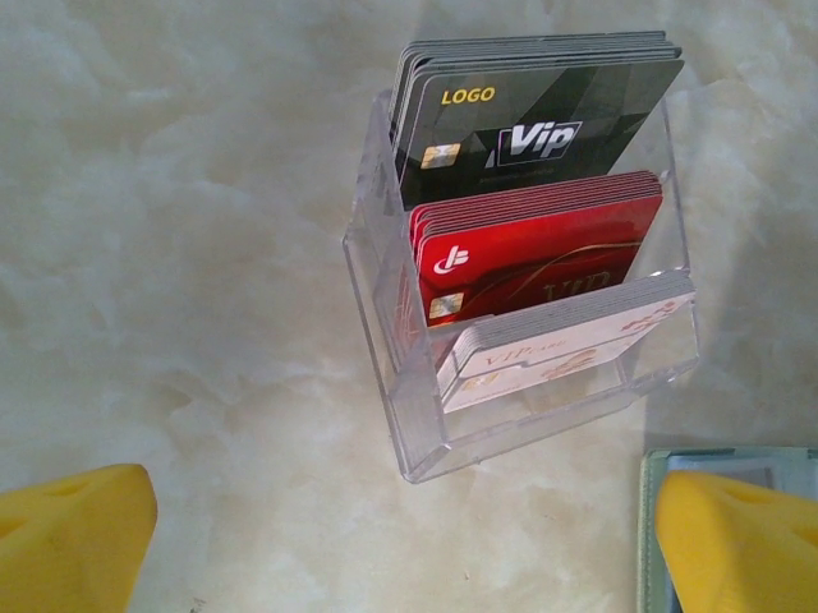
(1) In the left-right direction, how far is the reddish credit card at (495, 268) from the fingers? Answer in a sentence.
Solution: For the fingers to line up with the reddish credit card at (495, 268), the hand should shift 2.7 centimeters to the right.
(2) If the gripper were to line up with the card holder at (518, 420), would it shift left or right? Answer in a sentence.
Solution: Relative to my fingers, the card holder at (518, 420) is on my right.
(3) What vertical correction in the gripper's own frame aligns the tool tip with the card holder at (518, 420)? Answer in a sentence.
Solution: For the arm to point straight at the card holder at (518, 420), its up/down shift in the tool frame is 5.0 centimeters down.
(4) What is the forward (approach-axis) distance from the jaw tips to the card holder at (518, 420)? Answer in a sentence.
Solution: Moving straight along its axis, the tool tip reaches the level of the card holder at (518, 420) after 8.6 centimeters.
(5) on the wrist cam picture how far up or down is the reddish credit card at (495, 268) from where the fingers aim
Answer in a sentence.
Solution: Looking through the wrist camera, the vertical separation between the gripper's forward line and the reddish credit card at (495, 268) is 1.7 centimeters up.
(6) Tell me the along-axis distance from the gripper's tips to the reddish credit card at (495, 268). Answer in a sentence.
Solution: The along-axis distance from the fingertips to the reddish credit card at (495, 268) works out to 7.2 centimeters.
